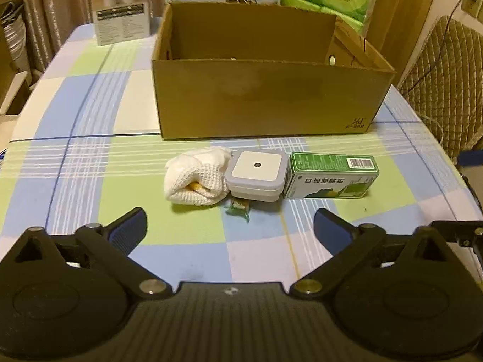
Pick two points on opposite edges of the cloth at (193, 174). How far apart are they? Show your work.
True span ≈ 6.5 cm
Opposite edges: (165, 173), (224, 177)
Apparent span = √((224 - 165)² + (177 - 173)²) = 59 px
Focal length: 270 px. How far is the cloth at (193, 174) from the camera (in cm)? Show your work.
Distance = focal length · true span / apparent span = 270 · 6.5 / 59 = 29.7 cm
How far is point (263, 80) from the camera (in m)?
0.309
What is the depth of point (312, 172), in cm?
28.4
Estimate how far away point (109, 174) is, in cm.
32.0
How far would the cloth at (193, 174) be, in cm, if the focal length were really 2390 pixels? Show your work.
Distance = focal length · true span / apparent span = 2390 · 6.5 / 59 = 263.3 cm
